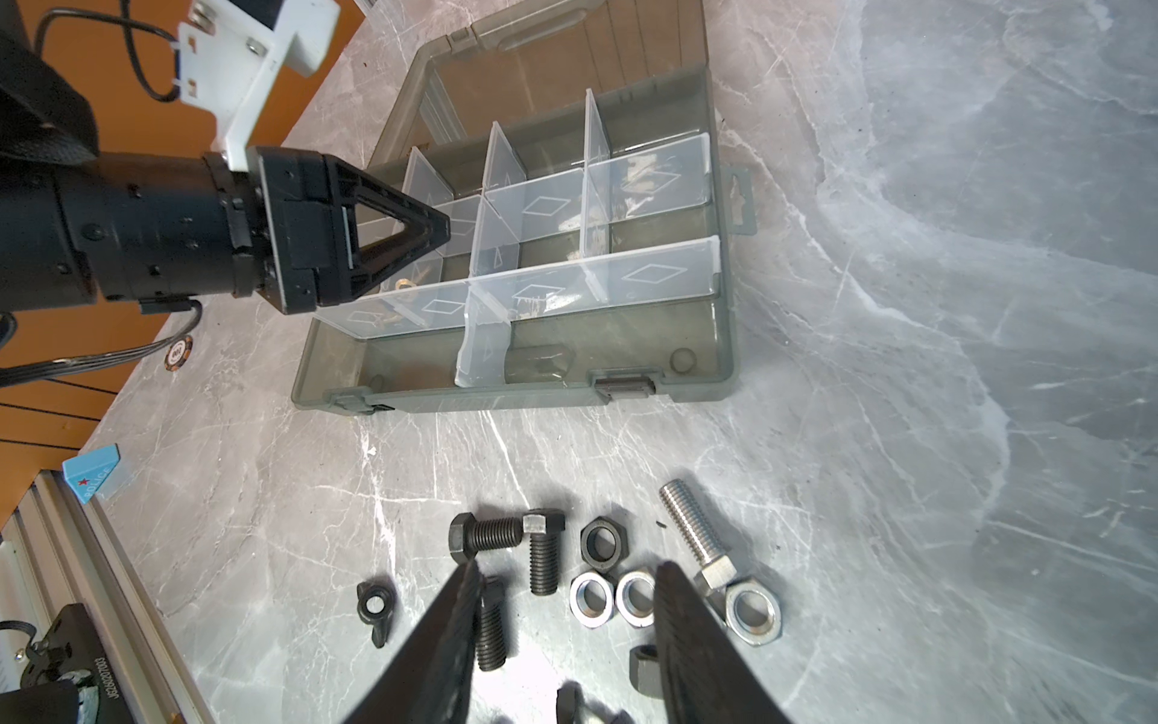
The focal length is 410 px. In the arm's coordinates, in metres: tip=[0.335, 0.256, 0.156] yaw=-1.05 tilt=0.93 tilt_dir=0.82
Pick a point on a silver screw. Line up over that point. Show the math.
Silver screw: pixel (698, 536)
Spot straight below the gripper: (659, 555)
Error right in the image ~ 0.022 m
Error up in the image ~ 0.009 m
Image right, in the arm's axes = (cos(yaw), sin(yaw)) = (cos(-1.05), sin(-1.05)) = (0.498, -0.867)
Image up, in the arm's axes = (-sin(yaw), cos(yaw)) = (0.867, 0.498)
Move = error right * image right + error up * image up = 0.022 * (0.498, -0.867) + 0.009 * (0.867, 0.498) = (0.019, -0.015) m
Goal = tip + move = (0.335, 0.256) + (0.019, -0.015) = (0.354, 0.241) m
Length of the move = sqrt(0.019**2 + (-0.015)**2) = 0.024 m
Already lined up (within 0.02 m)? 0.024 >= 0.02, so no
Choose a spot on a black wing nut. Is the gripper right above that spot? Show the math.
Black wing nut: pixel (376, 605)
Spot straight below the gripper: (659, 555)
Error right in the image ~ -0.187 m
Error up in the image ~ -0.029 m
Image right, in the arm's axes = (cos(yaw), sin(yaw)) = (cos(-1.05), sin(-1.05)) = (0.498, -0.867)
Image up, in the arm's axes = (-sin(yaw), cos(yaw)) = (0.867, 0.498)
Move = error right * image right + error up * image up = -0.187 * (0.498, -0.867) + (-0.029) * (0.867, 0.498) = (-0.118, 0.148) m
Goal = tip + move = (0.335, 0.256) + (-0.118, 0.148) = (0.217, 0.404) m
Length of the move = sqrt((-0.118)**2 + 0.148**2) = 0.189 m
Lined up (within 0.02 m)? 0.189 >= 0.02, so no
